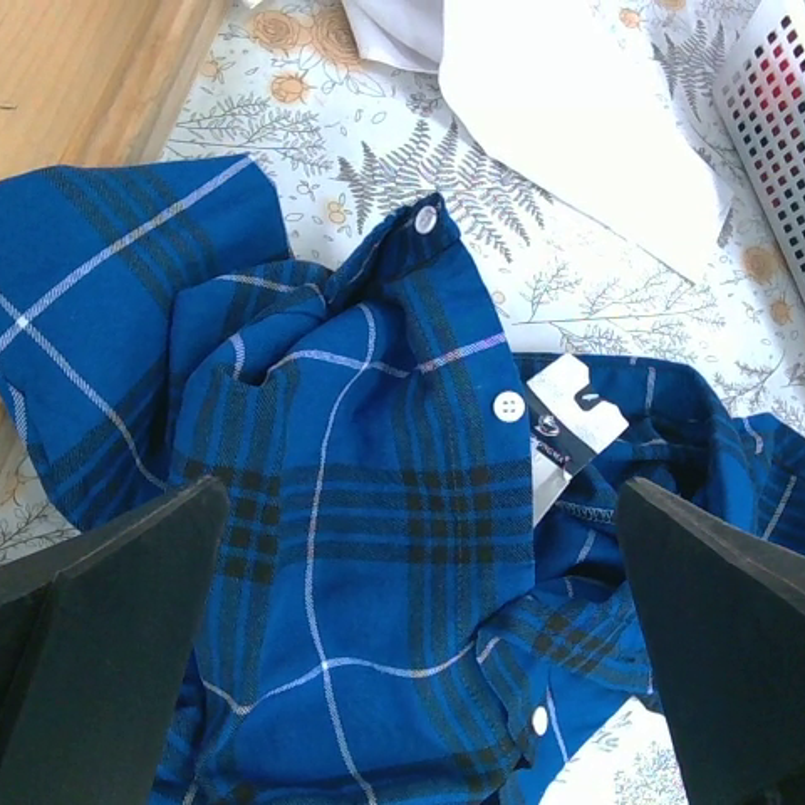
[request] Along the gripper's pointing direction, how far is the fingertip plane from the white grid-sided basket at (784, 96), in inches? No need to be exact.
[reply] 14 inches along the approach axis.
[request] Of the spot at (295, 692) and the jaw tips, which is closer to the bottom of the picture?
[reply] The spot at (295, 692) is nearer the bottom of the picture than the jaw tips.
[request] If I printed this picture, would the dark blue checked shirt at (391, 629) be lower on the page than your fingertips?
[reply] Yep.
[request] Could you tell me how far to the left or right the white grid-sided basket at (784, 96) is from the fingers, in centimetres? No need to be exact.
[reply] I'd say 24 centimetres right.
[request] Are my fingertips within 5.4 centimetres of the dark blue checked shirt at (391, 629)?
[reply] nope
